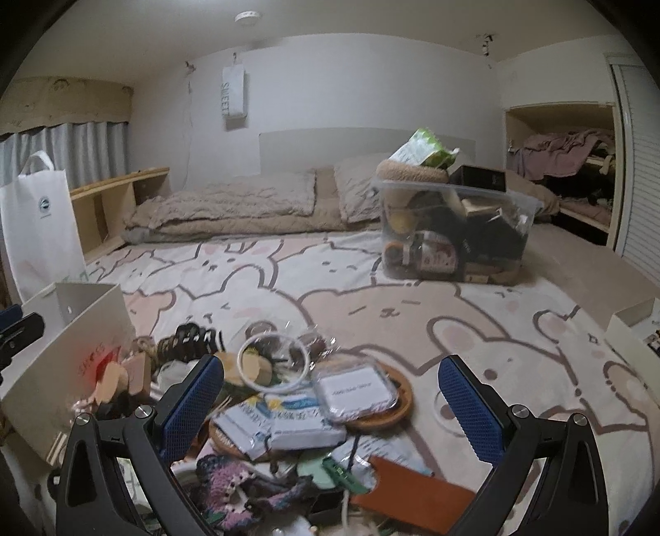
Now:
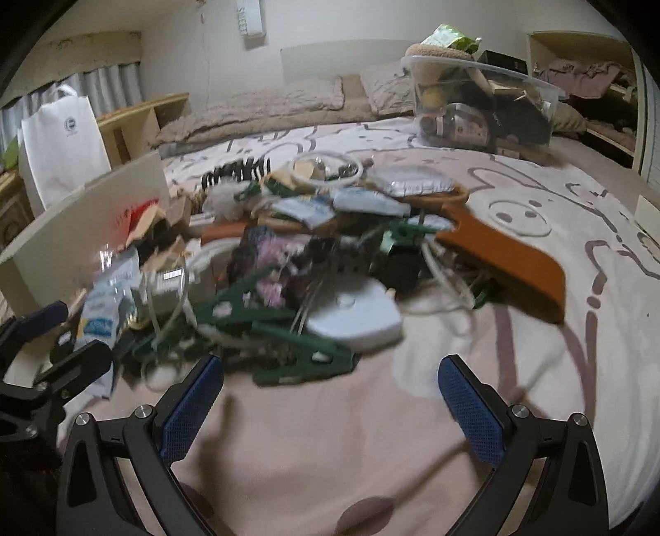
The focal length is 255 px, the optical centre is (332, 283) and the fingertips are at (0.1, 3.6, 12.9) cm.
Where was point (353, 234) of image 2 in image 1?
[290, 461]
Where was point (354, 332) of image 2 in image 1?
out of view
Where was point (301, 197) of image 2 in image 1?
[248, 402]
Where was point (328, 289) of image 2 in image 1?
[266, 525]
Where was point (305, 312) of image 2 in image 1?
out of view
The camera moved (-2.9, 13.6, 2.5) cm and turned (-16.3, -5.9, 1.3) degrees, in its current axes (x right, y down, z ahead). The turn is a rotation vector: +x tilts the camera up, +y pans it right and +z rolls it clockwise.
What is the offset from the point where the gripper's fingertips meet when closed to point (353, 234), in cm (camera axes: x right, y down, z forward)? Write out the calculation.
Same point in image 1: (290, 461)
Lens distortion: too large to triangulate
Estimated depth ≈ 19.4 cm
Right of the camera = (x - centre x) * depth / focal length = (353 - 332) * 19.4 / 255 = 1.6 cm
Down from the camera = (y - centre y) * depth / focal length = (234 - 283) * 19.4 / 255 = -3.7 cm
From the fingertips = (right, down, depth) - fingertips = (1.6, -3.7, 19.4) - (0.1, 3.6, 12.9) = (1.5, -7.3, 6.5) cm
If I closed now, would that point be between the fingertips? no
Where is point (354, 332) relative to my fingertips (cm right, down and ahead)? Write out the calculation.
Same point in image 1: out of view, so can't triangulate
Estimated depth ≈ 12.4 cm
Right of the camera = (x - centre x) * depth / focal length = (354 - 332) * 12.4 / 255 = 1.1 cm
Down from the camera = (y - centre y) * depth / focal length = (332 - 283) * 12.4 / 255 = 2.4 cm
From the fingertips = (right, down, depth) - fingertips = (1.1, 2.4, 12.4) - (0.1, 3.6, 12.9) = (1.0, -1.2, -0.5) cm
If I closed now, would that point be between the fingertips? maybe
